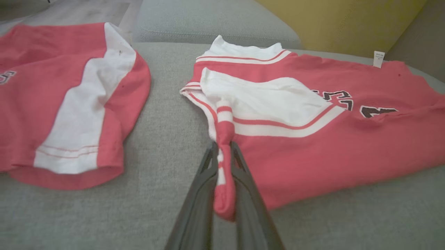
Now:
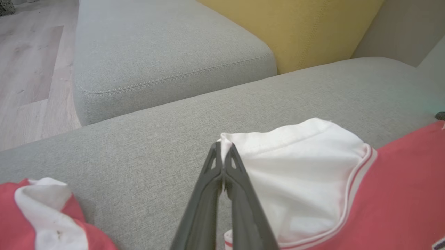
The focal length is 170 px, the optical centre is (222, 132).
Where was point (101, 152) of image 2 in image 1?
[150, 46]
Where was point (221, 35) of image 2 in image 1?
[258, 17]
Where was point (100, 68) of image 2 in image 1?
[158, 16]
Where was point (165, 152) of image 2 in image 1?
[192, 53]
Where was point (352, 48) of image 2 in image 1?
hidden
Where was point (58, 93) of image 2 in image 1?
hidden
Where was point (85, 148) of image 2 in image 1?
[139, 43]
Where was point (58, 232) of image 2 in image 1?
[120, 51]
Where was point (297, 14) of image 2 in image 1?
[329, 9]
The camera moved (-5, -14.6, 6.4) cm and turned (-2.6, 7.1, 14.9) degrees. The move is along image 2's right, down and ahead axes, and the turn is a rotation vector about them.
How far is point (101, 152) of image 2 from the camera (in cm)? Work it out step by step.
In image 1: (150, 46)
Lens distortion: small
Corrected for the turn = (150, 46) rotated by (2.6, -7.1, -14.9) degrees = (98, 56)
Parallax in y = 56 − 152 = -96 px
Pixels from centre = 56 − 132 = -76 px
Depth = (focal length × move down − pixels from centre × move ahead) / parallax = (170 × (-14.6) − (-76) × 6.4) / (-96) = (-2482 − (-486.4)) / (-96) = -1995.6 / (-96) = 20.8 cm
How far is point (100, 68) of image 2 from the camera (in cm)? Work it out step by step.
In image 1: (158, 16)
Lens distortion: small
Corrected for the turn = (158, 16) rotated by (2.6, -7.1, -14.9) degrees = (98, 21)
Parallax in y = 21 − 68 = -47 px
Pixels from centre = 21 − 132 = -111 px
Depth = (focal length × move down − pixels from centre × move ahead) / parallax = (170 × (-14.6) − (-111) × 6.4) / (-47) = (-2482 − (-710.4)) / (-47) = -1771.6 / (-47) = 37.7 cm
